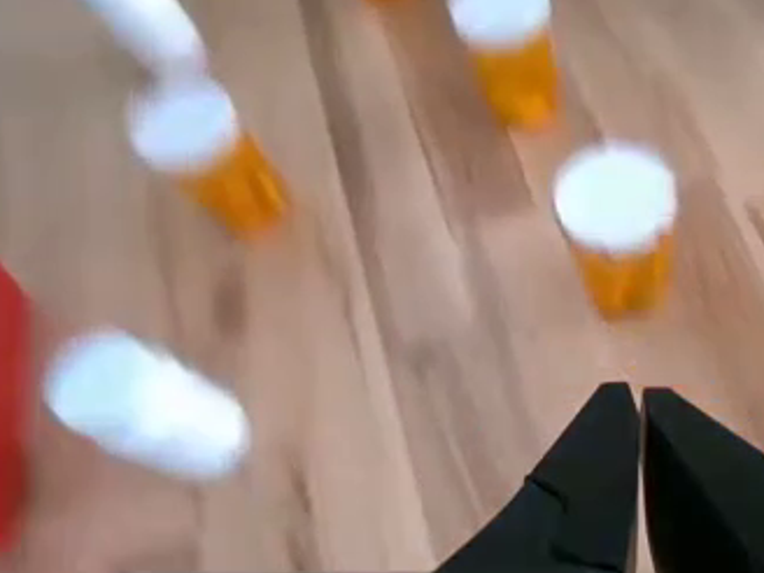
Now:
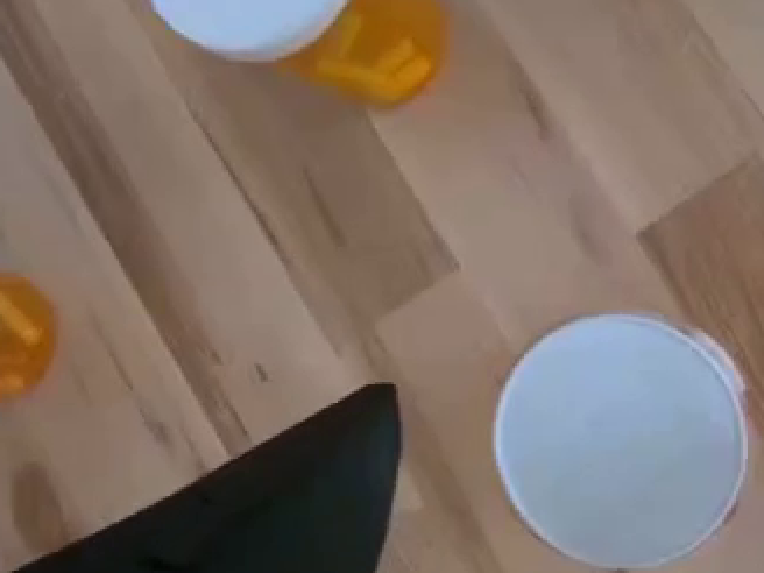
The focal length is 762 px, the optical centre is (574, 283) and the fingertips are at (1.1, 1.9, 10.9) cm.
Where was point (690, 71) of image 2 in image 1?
[679, 131]
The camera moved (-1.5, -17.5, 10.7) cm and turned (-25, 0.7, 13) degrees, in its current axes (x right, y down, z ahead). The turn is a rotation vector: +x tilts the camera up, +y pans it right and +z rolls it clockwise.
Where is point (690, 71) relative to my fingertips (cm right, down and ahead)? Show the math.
Match in image 1: (679, 131)
Lens distortion: small
Corrected for the turn = (679, 131) rotated by (25, -0.7, -13) degrees = (603, -298)
Disparity in y = -298 - 71 = -369 px
Pixels from centre = -298 - 283 = -581 px
Depth = (focal length × move down - pixels from centre × move ahead) / disparity = (762 × (-17.5) - (-581) × 10.7) / (-369) = (-13335 - (-6216.7)) / (-369) = -7118.3 / (-369) = 19.3 cm
Right of the camera = (x - centre x) × depth / focal length = (690 - 574) × 19.3 / 762 = 2.9 cm
Down from the camera = (y - centre y) × depth / focal length = (71 - 283) × 19.3 / 762 = -5.4 cm
Offset = (right, down, depth) - fingertips = (2.9, -5.4, 19.3) - (1.1, 1.9, 10.9) = (1.8, -7.3, 8.4) cm
Between the fingers? no
